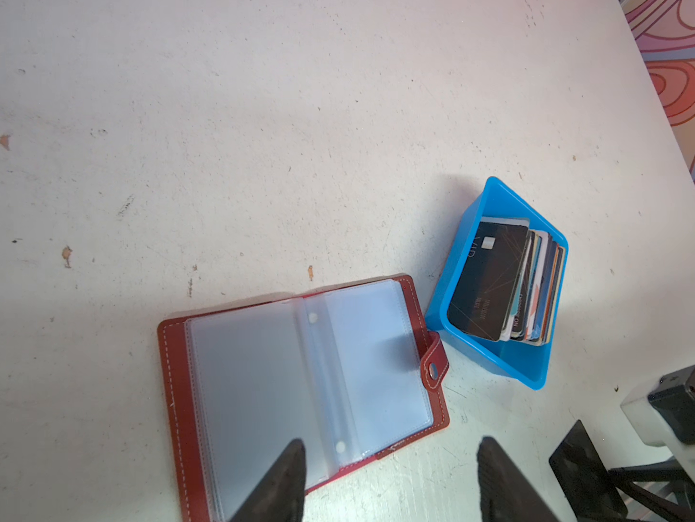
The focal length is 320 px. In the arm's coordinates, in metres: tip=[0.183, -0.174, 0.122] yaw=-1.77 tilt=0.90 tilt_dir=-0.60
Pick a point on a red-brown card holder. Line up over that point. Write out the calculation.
Red-brown card holder: at (367, 360)
Where the gripper would land: (307, 431)
Error right in the picture ≈ 0.035 m
Error up in the picture ≈ 0.038 m
Picture right, in the arm's axes = (cos(yaw), sin(yaw)) = (cos(-1.77), sin(-1.77)) = (-0.198, -0.980)
Picture up, in the arm's axes = (-sin(yaw), cos(yaw)) = (0.980, -0.198)
Move = error right × picture right + error up × picture up = 0.035 × (-0.198, -0.980) + 0.038 × (0.980, -0.198) = (0.030, -0.042) m
Goal = tip + move = (0.183, -0.174) + (0.030, -0.042) = (0.213, -0.216) m
Length of the move = √(0.030² + (-0.042)²) = 0.052 m
Lined up before the move (within 0.02 m)? 0.052 ≥ 0.02, so no
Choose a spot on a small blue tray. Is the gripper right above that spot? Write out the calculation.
Small blue tray: at (443, 300)
Where the gripper would land: (307, 431)
Error right in the picture ≈ 0.074 m
Error up in the picture ≈ 0.072 m
Picture right, in the arm's axes = (cos(yaw), sin(yaw)) = (cos(-1.77), sin(-1.77)) = (-0.198, -0.980)
Picture up, in the arm's axes = (-sin(yaw), cos(yaw)) = (0.980, -0.198)
Move = error right × picture right + error up × picture up = 0.074 × (-0.198, -0.980) + 0.072 × (0.980, -0.198) = (0.056, -0.087) m
Goal = tip + move = (0.183, -0.174) + (0.056, -0.087) = (0.239, -0.261) m
Length of the move = √(0.056² + (-0.087)²) = 0.103 m
Lined up (within 0.02 m)? 0.103 ≥ 0.02, so no
